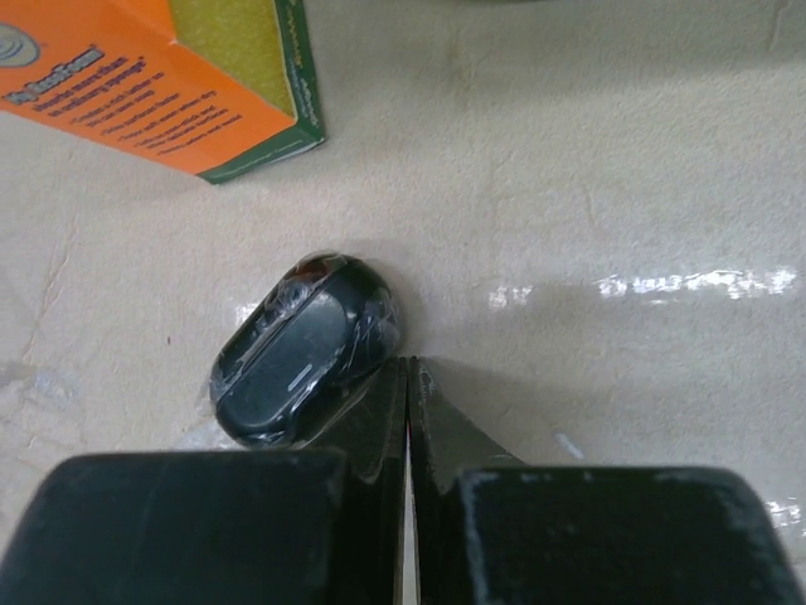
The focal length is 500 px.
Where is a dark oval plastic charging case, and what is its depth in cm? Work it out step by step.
Position in the image: (325, 328)
Opposite edges: (228, 433), (377, 273)
Size in the image = sqrt((377 - 228)^2 + (433 - 273)^2) = 219 px
Physical size ≈ 6.3 cm
Depth = focal length * physical size / size in the image = 500 * 6.3 / 219 = 14.4 cm
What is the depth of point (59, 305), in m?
0.191
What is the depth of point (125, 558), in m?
0.030
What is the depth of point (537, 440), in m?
0.143
